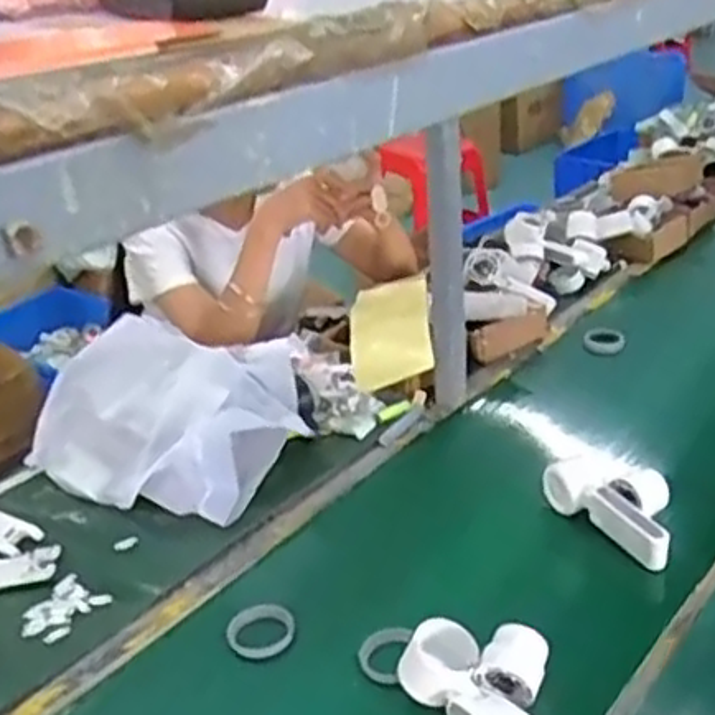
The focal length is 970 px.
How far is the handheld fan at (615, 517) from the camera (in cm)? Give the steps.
Edge pixels: (543, 470), (669, 550)
Actual size ≈ 15.9 cm
Size in the image = √((669 − 543)² + (550 − 470)²) = 149 px
Depth = focal length × actual size ÷ size in the image = 970 × 15.9 ÷ 149 = 103.5 cm
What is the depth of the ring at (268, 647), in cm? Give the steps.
Edge pixels: (224, 631), (295, 631)
Actual size ≈ 6.7 cm
Size in the image = 295 − 224 = 71 px
Depth = focal length × actual size ÷ size in the image = 970 × 6.7 ÷ 71 = 91.5 cm
